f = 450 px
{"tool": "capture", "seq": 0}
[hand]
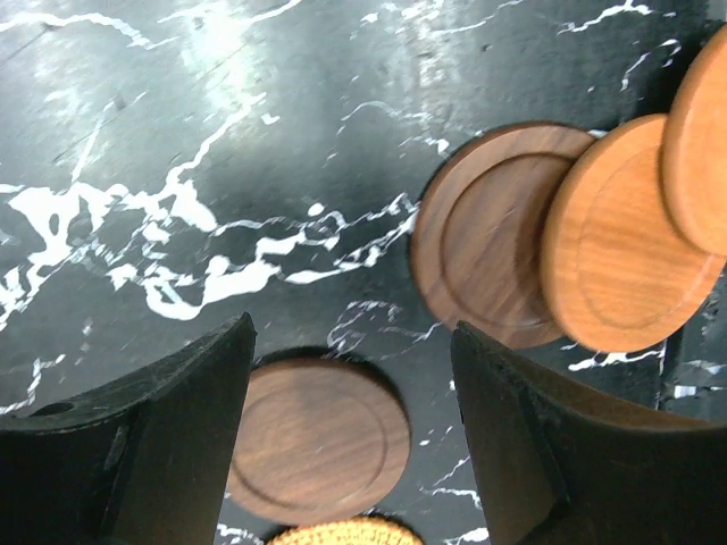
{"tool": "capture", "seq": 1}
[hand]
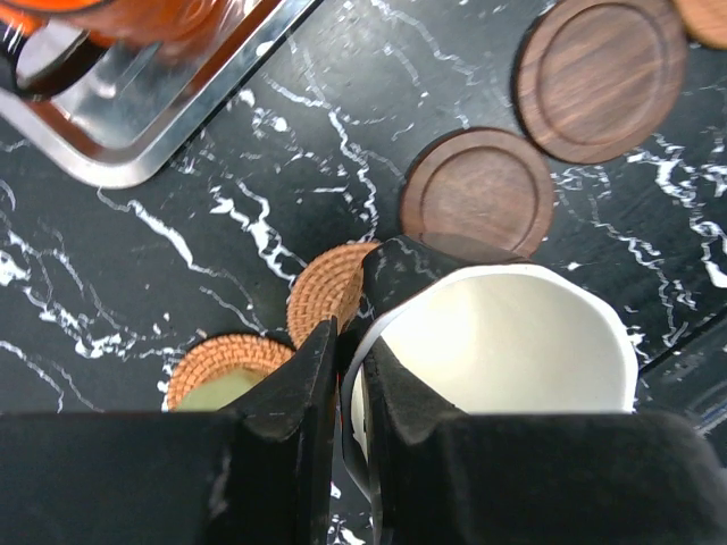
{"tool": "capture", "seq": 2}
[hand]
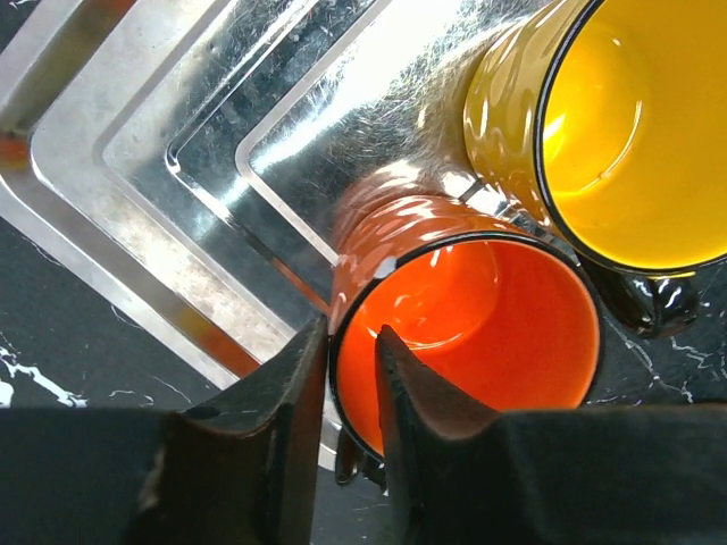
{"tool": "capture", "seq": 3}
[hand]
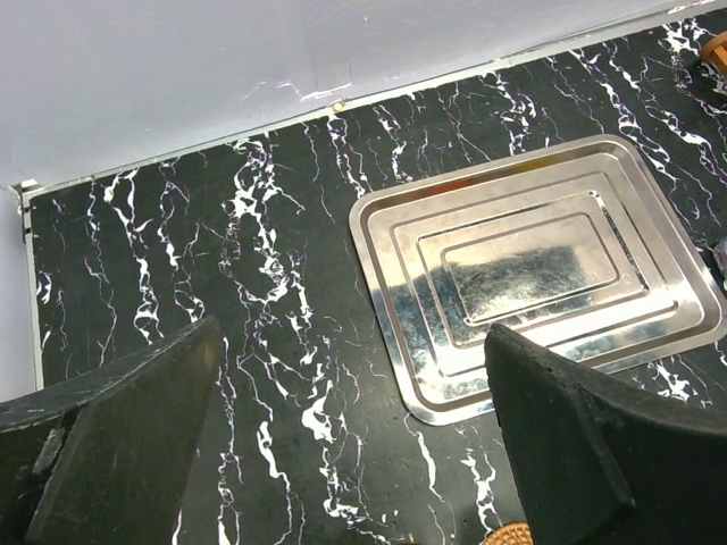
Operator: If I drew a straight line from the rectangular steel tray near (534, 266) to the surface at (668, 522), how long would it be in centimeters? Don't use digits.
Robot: forty-four centimetres
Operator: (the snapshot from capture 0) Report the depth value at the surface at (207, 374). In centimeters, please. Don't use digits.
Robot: eleven centimetres
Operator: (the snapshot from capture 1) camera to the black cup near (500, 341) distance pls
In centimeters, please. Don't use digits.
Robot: sixteen centimetres
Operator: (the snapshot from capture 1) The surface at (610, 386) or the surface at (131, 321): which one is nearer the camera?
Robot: the surface at (610, 386)
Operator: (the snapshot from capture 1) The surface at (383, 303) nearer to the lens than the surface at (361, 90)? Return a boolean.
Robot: true
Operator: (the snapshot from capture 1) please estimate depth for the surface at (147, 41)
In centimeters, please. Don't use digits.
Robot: twenty-one centimetres
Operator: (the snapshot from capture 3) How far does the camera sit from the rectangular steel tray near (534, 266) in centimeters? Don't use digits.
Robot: forty-eight centimetres
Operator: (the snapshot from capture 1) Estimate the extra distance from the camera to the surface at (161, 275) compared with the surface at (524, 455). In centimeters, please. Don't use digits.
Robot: twenty-four centimetres
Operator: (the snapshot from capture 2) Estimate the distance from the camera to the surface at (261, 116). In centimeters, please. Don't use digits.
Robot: nineteen centimetres
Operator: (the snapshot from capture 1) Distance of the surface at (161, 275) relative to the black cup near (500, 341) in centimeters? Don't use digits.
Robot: twenty centimetres
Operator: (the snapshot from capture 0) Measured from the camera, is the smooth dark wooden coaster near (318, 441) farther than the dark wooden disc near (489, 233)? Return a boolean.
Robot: true
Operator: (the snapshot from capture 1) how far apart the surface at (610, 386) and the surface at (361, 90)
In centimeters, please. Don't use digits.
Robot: nineteen centimetres
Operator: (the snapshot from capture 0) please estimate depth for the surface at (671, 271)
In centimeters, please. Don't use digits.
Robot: seventeen centimetres
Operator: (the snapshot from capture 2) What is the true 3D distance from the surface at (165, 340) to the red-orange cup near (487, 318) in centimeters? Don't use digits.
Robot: fifteen centimetres
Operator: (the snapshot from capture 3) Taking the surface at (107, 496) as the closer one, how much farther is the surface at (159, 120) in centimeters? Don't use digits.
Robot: forty-three centimetres
